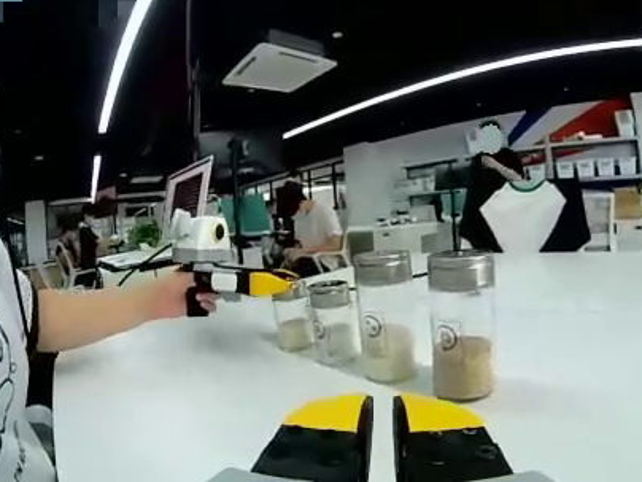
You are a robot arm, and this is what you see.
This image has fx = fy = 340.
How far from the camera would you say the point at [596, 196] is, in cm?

about 182.3 cm

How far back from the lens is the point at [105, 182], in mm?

about 5435 mm

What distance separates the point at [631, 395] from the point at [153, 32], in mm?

about 3541 mm

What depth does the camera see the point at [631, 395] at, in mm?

about 158 mm

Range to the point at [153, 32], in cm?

about 238.7 cm

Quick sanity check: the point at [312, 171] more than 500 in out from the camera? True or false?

false

